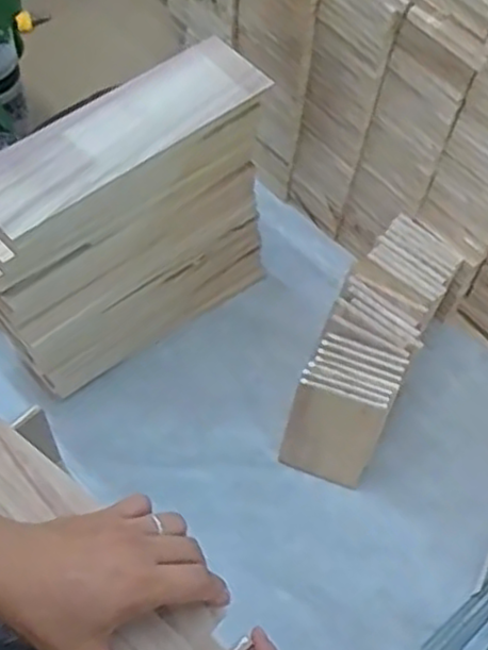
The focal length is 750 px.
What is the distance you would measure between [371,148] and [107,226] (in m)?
0.268

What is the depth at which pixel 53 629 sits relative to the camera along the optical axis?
404mm

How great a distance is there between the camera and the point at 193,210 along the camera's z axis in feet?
2.136

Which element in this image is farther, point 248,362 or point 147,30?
point 147,30

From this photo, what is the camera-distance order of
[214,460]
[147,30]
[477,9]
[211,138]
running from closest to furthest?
[477,9] < [211,138] < [214,460] < [147,30]

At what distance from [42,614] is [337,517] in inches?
12.71

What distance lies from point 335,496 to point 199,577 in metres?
0.247

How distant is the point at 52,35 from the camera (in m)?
1.016

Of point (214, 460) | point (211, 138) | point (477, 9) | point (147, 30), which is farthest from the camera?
point (147, 30)

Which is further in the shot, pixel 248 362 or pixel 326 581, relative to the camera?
pixel 248 362

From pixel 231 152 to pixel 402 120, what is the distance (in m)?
0.153

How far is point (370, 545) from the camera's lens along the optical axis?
0.645 m

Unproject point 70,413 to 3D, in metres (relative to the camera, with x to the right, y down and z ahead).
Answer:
(-0.162, 0.083, 0.692)

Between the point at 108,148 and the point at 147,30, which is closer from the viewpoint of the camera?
the point at 108,148

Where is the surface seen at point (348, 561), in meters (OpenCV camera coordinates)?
(0.091, 0.205, 0.636)

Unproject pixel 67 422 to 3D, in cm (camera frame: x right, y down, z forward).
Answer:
(-16.3, 9.1, 68.2)

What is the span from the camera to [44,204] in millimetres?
538

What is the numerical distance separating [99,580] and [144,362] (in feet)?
1.101

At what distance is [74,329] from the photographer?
2.062 feet

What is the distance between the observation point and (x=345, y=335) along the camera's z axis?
0.659m

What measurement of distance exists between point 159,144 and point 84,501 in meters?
0.272

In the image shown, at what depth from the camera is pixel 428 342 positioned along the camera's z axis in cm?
76.4

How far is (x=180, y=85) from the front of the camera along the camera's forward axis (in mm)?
605
